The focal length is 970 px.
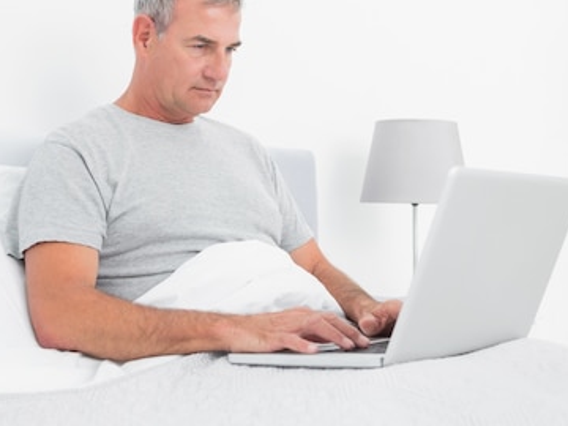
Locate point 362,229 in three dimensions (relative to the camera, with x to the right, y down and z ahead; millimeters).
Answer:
(245, 52, 3032)

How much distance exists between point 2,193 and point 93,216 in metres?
0.22

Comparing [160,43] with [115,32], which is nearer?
[160,43]

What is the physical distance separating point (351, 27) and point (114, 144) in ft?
4.54

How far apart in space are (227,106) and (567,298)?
1.81 meters

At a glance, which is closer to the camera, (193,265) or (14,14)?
(193,265)

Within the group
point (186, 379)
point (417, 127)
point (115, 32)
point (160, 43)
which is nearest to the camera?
point (186, 379)

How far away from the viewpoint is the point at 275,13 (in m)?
2.77

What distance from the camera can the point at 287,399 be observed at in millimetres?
1047

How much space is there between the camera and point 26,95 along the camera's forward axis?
214 cm

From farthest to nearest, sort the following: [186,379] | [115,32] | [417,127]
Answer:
[417,127] → [115,32] → [186,379]

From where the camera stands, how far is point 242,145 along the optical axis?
2.07 metres

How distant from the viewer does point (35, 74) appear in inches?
84.9

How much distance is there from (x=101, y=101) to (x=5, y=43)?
29 centimetres

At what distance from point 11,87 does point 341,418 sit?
141 cm

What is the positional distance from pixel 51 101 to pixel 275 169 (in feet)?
1.76

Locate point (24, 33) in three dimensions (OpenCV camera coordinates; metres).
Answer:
(-0.57, -0.40, 2.13)

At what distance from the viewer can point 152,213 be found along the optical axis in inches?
69.3

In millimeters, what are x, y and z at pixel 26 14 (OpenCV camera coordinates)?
(-571, -439, 2131)

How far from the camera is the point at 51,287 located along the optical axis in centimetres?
154

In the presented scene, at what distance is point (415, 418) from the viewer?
3.11ft

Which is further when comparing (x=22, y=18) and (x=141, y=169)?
(x=22, y=18)

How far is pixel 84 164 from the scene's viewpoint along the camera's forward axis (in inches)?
67.4
